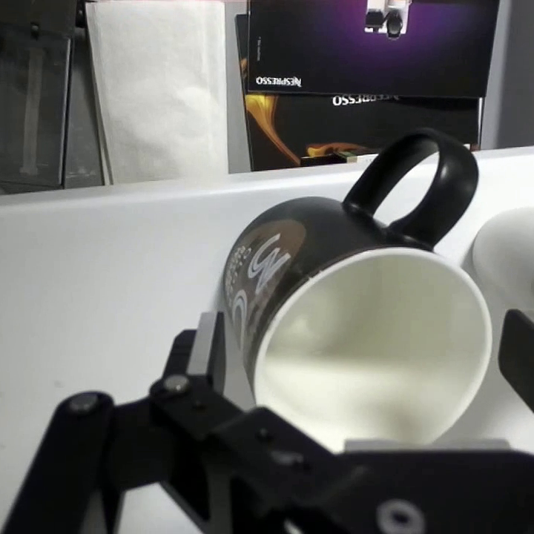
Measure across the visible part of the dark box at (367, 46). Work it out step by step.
Actual size ≈ 20.9 cm
Opposite edges: (249, 46), (491, 48)
Size in pixels = √((491 - 249)² + (48 - 46)²) = 242 px
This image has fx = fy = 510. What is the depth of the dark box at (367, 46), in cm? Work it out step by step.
Depth = focal length × actual size / size in pixels = 510 × 20.9 / 242 = 44.0 cm
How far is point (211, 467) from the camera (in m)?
0.095
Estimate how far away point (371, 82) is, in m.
0.428
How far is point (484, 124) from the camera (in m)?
0.458
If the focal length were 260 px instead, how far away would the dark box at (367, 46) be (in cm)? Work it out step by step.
Depth = focal length × actual size / size in pixels = 260 × 20.9 / 242 = 22.5 cm
